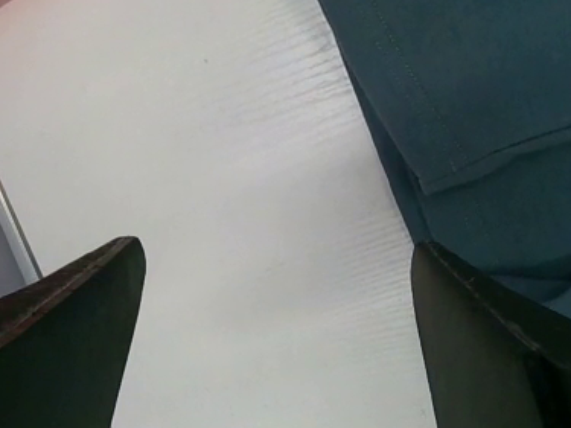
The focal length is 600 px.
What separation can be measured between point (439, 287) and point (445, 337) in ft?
0.035

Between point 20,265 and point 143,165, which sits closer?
point 143,165

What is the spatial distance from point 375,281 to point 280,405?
8.7 cm

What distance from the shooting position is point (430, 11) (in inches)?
9.02

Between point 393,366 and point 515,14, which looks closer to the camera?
point 515,14

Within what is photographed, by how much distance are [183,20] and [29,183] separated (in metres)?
0.129

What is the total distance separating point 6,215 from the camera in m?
0.354

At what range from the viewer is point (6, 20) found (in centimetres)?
30.5

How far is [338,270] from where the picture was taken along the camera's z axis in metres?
0.282

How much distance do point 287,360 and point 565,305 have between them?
0.446ft

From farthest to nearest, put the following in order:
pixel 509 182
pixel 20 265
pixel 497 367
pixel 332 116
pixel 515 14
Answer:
pixel 20 265 → pixel 332 116 → pixel 509 182 → pixel 515 14 → pixel 497 367

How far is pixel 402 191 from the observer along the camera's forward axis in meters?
0.261

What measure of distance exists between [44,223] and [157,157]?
0.083m

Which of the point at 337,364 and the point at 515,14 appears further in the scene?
the point at 337,364

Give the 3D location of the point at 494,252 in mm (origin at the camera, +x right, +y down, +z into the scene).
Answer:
(89, 16, 253)

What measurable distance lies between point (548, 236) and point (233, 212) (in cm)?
14.3

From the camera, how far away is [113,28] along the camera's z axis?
0.943 feet

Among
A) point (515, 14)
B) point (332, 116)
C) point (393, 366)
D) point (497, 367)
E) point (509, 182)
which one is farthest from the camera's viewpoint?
point (393, 366)

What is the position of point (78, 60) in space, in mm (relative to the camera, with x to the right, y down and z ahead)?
(-104, -78, 298)

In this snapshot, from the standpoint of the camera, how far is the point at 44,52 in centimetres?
30.3

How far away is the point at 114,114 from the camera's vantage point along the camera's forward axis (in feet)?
0.981

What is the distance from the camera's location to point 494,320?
0.091 metres

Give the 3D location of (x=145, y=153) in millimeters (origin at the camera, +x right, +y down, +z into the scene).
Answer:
(-70, -31, 299)
